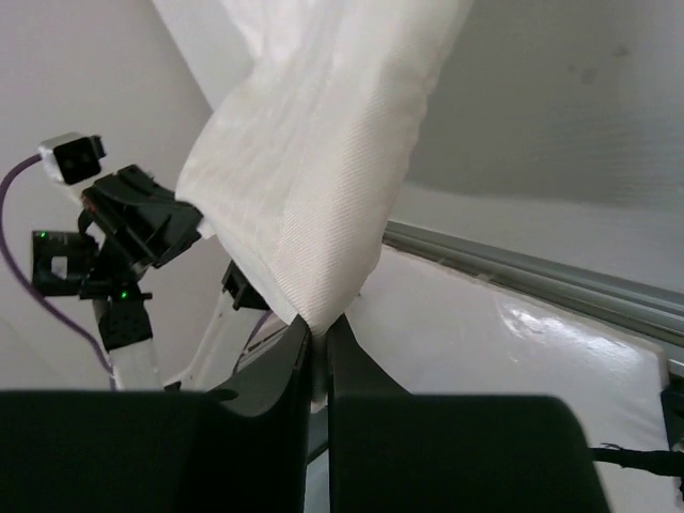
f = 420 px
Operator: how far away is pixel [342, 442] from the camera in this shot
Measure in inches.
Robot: 1.2 in
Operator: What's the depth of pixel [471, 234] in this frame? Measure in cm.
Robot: 29.5 cm
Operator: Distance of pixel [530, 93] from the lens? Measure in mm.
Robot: 189 mm
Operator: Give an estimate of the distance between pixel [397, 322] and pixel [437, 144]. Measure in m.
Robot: 0.313 m
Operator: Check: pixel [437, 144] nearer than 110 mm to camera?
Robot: no
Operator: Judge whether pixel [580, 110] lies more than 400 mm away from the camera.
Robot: no
